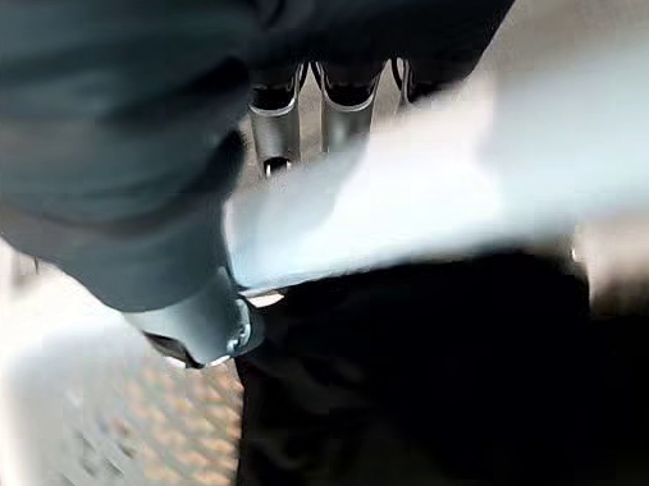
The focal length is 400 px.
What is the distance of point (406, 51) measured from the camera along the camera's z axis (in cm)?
7.6

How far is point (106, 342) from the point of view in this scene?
162 mm

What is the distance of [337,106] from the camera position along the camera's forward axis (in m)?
0.131

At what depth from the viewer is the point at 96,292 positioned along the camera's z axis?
0.061m

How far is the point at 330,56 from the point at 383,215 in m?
0.028

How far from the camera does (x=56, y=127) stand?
0.136ft

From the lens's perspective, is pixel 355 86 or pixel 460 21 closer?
pixel 460 21

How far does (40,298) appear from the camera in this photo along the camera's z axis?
16.5cm

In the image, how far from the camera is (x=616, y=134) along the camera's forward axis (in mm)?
57

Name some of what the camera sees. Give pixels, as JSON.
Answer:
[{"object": "black garment", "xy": [470, 395]}]

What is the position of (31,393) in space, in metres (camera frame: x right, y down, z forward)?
(-0.118, 0.060, 0.154)

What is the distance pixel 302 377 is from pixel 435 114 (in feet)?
0.344

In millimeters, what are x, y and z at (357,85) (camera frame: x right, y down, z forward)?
(9, -46, 122)

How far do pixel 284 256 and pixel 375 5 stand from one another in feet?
0.154

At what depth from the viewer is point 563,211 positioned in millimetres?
65

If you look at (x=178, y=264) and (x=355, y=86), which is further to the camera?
(x=355, y=86)

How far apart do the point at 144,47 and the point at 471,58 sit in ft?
0.245

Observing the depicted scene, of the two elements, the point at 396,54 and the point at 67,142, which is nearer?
the point at 67,142
